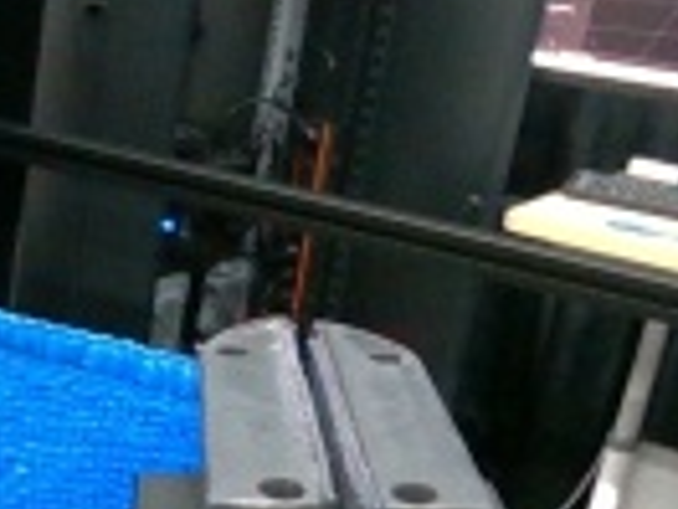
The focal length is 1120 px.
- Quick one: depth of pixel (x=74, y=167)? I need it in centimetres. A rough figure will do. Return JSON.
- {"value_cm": 131}
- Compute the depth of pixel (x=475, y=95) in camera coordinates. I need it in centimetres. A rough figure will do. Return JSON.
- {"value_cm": 162}
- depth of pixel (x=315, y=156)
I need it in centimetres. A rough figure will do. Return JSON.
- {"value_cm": 210}
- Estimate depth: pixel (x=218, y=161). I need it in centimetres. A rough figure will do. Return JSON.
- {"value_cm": 209}
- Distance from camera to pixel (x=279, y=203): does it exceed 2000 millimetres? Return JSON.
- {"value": false}
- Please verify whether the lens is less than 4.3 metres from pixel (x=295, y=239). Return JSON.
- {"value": true}
